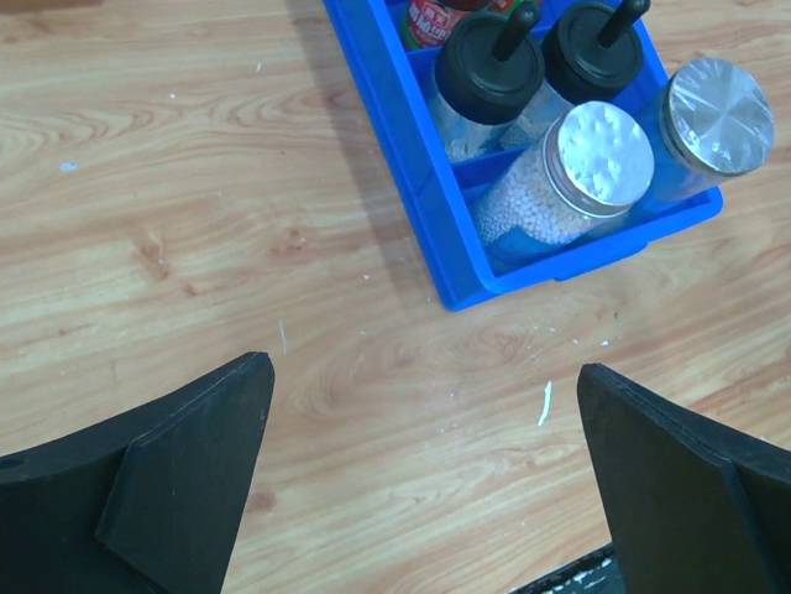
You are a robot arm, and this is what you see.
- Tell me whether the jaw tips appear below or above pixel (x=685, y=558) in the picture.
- above
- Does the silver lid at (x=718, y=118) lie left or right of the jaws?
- right
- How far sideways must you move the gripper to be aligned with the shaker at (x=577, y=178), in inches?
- right: 2.8 inches
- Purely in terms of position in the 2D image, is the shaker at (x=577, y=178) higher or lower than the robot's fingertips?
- higher
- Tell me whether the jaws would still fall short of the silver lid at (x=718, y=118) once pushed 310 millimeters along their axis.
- no
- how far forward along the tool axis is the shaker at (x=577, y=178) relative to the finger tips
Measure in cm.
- 13.0 centimeters
